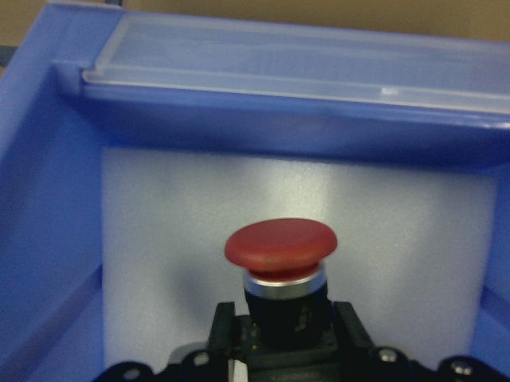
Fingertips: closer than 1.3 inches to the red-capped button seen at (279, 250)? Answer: No.
